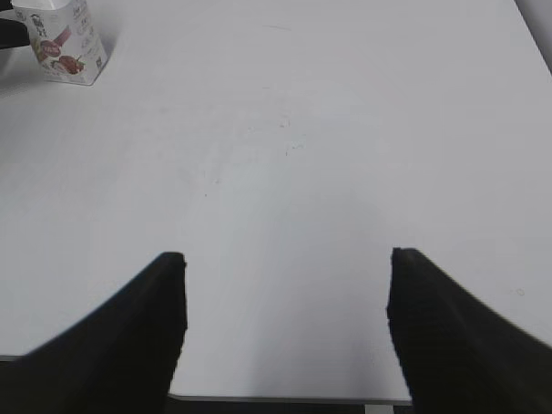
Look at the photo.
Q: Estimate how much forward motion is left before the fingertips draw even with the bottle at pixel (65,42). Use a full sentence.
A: The bottle at pixel (65,42) lies ahead of the gripper tips, along the gripper axis, by 374 millimetres.
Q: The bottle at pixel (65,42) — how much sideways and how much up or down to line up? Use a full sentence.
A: Pointing the fingers straight at the bottle at pixel (65,42) calls for a shift of 215 millimetres to the left and 22 millimetres up.
